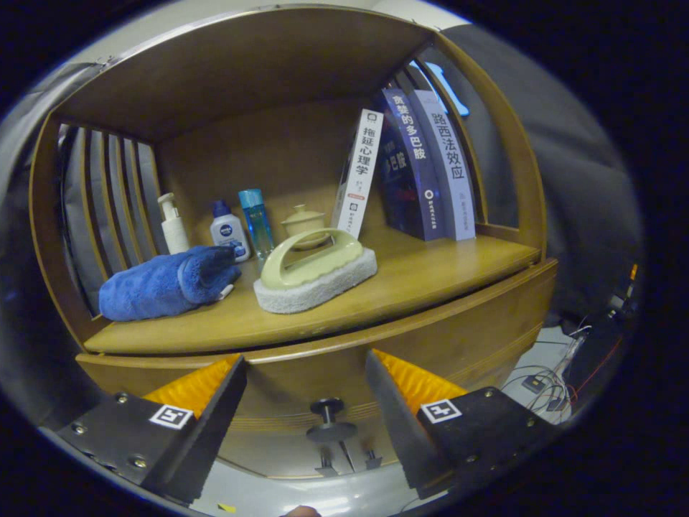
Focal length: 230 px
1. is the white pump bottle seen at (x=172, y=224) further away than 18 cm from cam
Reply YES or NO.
YES
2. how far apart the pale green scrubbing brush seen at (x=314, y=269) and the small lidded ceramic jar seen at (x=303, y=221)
Best guess: 19.4 cm.
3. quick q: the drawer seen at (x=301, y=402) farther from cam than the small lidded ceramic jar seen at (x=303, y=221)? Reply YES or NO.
NO
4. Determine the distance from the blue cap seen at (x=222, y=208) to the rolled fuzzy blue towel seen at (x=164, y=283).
They're about 24.4 cm apart.
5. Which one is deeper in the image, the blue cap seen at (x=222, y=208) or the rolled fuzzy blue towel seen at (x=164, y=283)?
The farther one is the blue cap.
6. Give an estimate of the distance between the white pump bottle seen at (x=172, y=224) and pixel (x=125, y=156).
About 19.7 cm.
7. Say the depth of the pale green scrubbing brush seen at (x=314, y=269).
Close to 19.8 cm.
